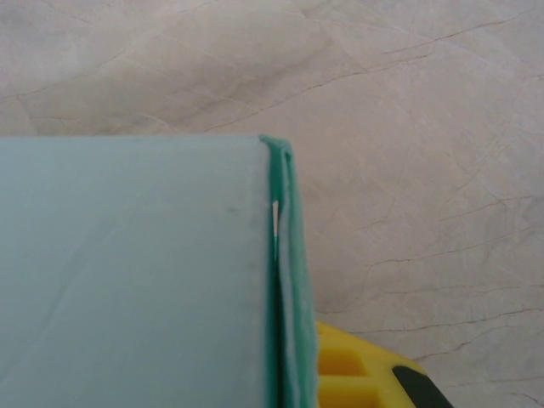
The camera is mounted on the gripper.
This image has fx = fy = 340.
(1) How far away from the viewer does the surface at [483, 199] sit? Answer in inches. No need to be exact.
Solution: 5in
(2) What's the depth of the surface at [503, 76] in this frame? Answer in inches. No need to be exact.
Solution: 6in
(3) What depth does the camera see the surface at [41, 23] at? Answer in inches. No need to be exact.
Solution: 8in
